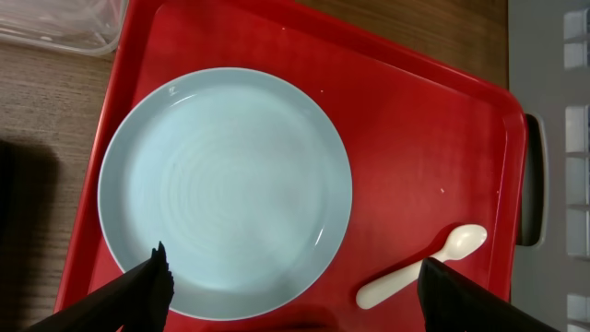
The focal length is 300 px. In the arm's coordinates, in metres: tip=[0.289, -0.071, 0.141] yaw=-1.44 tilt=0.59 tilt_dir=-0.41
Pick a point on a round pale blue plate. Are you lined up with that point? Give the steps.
Round pale blue plate: pixel (226, 188)
Going straight down, the gripper lands at: (232, 216)
Error right in the picture ~ -0.005 m
Error up in the picture ~ 0.023 m
Picture right, in the arm's axes = (cos(yaw), sin(yaw)) = (cos(-1.44), sin(-1.44)) = (0.130, -0.991)
Picture up, in the arm's axes = (-sin(yaw), cos(yaw)) = (0.991, 0.130)
Move = error right * picture right + error up * picture up = -0.005 * (0.130, -0.991) + 0.023 * (0.991, 0.130) = (0.022, 0.008) m
Target = tip + move = (0.289, -0.071) + (0.022, 0.008) = (0.311, -0.063) m
Length of the move = sqrt(0.022**2 + 0.008**2) = 0.023 m
Lined up (within 0.02 m)? 0.023 >= 0.02, so no
